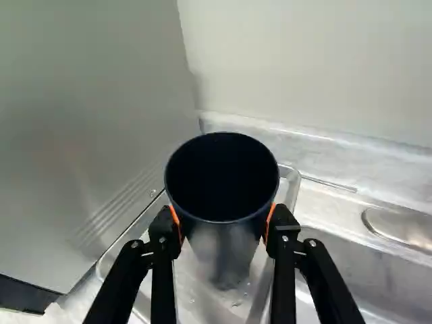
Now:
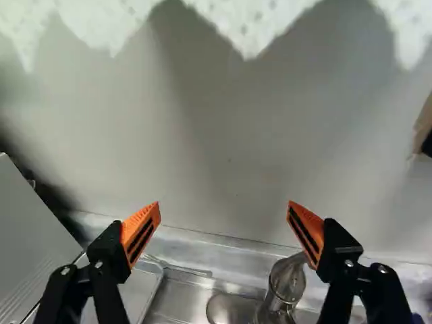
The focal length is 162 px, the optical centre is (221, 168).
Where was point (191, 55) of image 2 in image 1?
out of view
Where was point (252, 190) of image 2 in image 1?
out of view
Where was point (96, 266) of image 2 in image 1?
on the gripper
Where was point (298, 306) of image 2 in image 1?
out of view
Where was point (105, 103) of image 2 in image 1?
out of view
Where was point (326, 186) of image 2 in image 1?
out of view
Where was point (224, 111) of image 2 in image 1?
out of view
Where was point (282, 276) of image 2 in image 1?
out of view
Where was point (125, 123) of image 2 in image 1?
out of view
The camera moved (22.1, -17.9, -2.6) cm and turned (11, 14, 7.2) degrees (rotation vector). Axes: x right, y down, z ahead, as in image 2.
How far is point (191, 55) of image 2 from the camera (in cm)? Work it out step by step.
In image 1: out of view, so can't triangulate
Depth: about 19.4 cm
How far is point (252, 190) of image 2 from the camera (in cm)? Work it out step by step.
In image 1: out of view, so can't triangulate
Depth: about 28.6 cm
